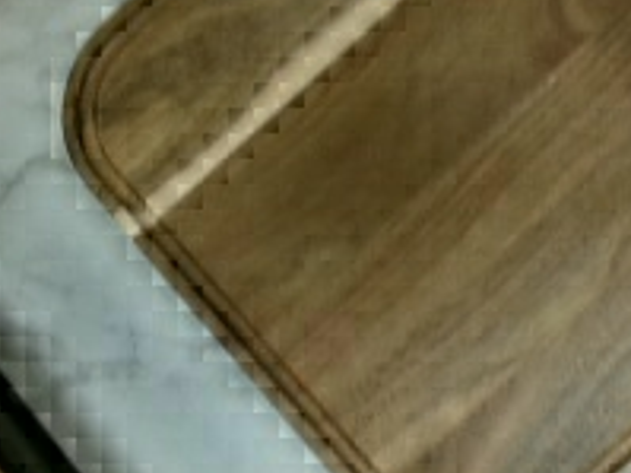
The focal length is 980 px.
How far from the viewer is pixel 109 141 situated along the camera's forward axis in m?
0.470

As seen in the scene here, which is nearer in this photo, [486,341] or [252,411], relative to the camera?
[486,341]

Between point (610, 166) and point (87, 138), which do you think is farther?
point (87, 138)

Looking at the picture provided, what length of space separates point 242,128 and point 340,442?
14.8cm

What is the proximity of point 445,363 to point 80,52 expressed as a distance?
22.8 centimetres

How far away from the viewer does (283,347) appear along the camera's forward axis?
1.425 feet

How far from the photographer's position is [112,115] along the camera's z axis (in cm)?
47.1

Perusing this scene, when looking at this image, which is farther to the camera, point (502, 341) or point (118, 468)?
point (118, 468)

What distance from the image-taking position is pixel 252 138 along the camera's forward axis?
45.1cm

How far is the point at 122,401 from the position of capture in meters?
0.462

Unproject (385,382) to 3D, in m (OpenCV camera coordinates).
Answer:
(0.030, 0.063, 0.422)

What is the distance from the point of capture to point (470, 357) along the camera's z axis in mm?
416

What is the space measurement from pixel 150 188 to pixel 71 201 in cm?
4.2

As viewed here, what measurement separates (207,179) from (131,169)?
3.7 centimetres

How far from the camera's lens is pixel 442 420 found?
0.415 meters

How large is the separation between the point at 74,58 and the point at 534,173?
0.227m

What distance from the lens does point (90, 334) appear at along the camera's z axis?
1.538ft

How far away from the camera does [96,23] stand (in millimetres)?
484

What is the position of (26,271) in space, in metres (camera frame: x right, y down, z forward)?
(-0.134, 0.016, 0.479)

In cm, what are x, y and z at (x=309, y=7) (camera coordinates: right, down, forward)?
(-0.3, -10.5, 45.2)

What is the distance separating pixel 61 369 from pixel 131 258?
60 mm
